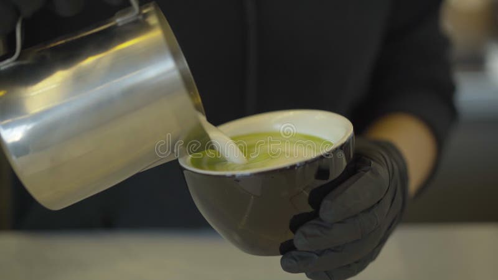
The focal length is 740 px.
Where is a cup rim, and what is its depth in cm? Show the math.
Location: (282, 166)
Edges: (182, 167), (352, 126)
Apparent span = sqrt((352 - 182)^2 + (167 - 126)^2) = 175 px
Physical span: about 10.4 cm
Depth = focal length * physical span / apparent span = 740 * 10.4 / 175 = 44.0 cm
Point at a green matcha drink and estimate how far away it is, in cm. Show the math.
Location: (261, 151)
Edges: (190, 161), (331, 142)
Apparent span = sqrt((331 - 190)^2 + (161 - 142)^2) = 142 px
Physical span: about 9.3 cm
Depth = focal length * physical span / apparent span = 740 * 9.3 / 142 = 48.5 cm
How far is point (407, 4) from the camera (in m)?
0.716
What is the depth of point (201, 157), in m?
0.468
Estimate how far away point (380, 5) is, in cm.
66.6
